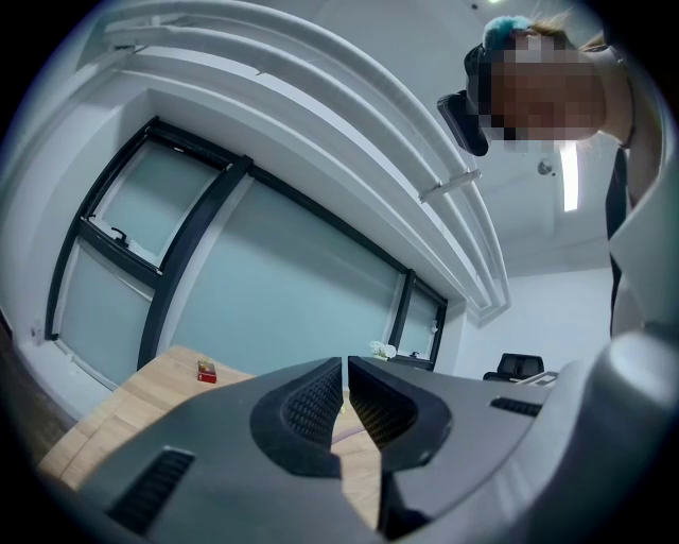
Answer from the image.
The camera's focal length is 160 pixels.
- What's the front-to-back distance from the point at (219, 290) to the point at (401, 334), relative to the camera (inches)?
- I'd say 22.9 inches.
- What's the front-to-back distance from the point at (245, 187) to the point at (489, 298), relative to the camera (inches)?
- I'd say 39.5 inches.
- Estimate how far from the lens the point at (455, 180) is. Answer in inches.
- Roughly 27.5 inches.
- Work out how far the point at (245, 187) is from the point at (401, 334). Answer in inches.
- Around 64.3 inches.
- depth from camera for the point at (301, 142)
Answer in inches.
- 28.3 inches or so.
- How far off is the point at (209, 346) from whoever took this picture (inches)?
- Approximately 26.4 inches.
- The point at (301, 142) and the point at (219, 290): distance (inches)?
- Estimated: 36.3 inches.
